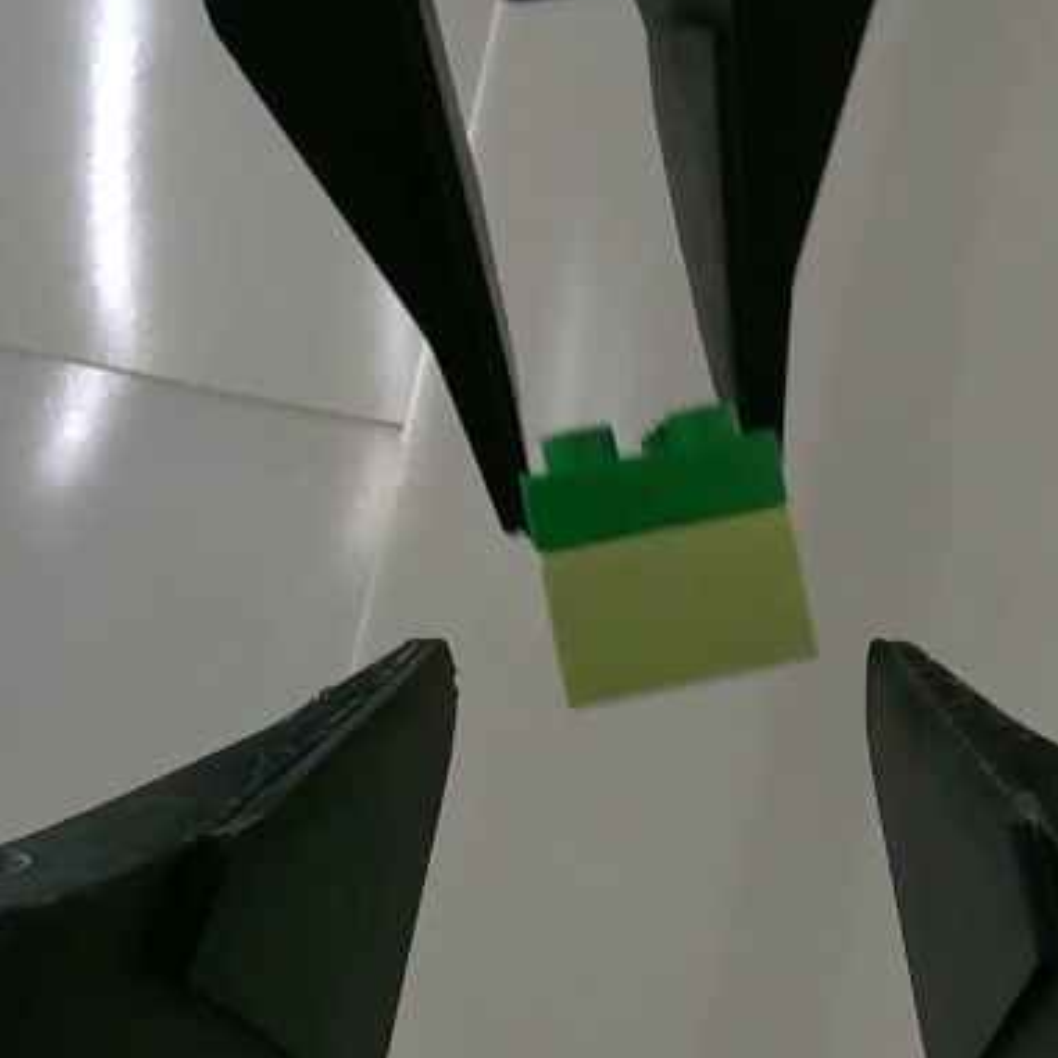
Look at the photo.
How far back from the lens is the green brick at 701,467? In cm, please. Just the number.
13.6
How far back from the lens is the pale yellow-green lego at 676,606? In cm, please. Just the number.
13.5
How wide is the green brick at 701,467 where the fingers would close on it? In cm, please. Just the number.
1.2
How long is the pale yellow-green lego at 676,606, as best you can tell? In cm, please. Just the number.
3.1
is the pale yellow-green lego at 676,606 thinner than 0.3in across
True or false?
false
